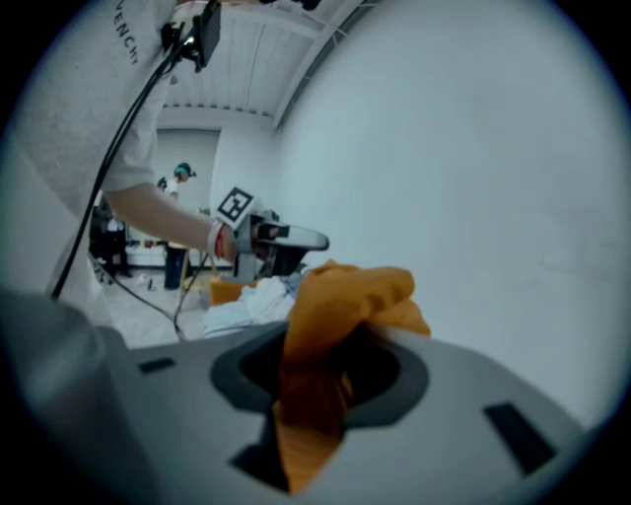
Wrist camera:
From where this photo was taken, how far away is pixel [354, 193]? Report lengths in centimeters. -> The scene depth at pixel [354, 193] is 65.0 cm.
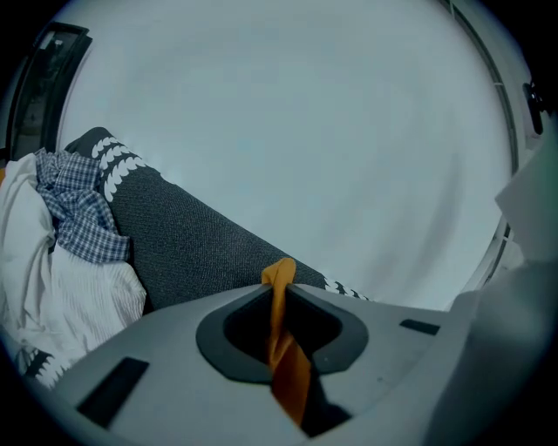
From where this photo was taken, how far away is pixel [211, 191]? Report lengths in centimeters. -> The scene depth at pixel [211, 191] is 22.2 cm.
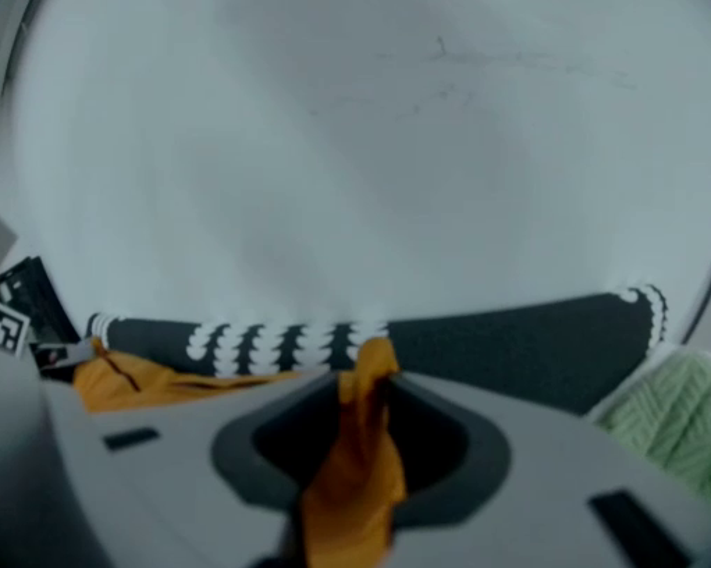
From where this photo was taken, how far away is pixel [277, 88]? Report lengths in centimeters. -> The scene depth at pixel [277, 88] is 15.7 cm.
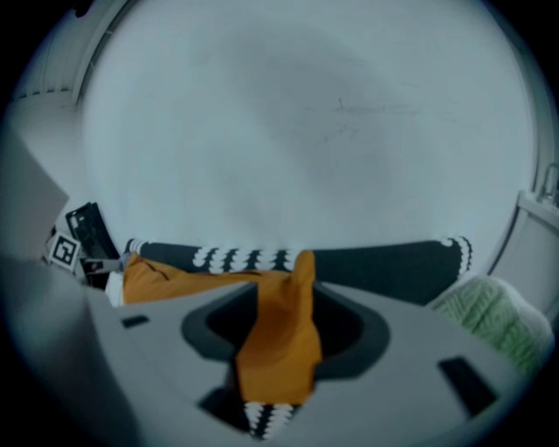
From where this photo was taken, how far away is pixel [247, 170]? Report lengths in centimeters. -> The scene depth at pixel [247, 170] is 26.4 cm.
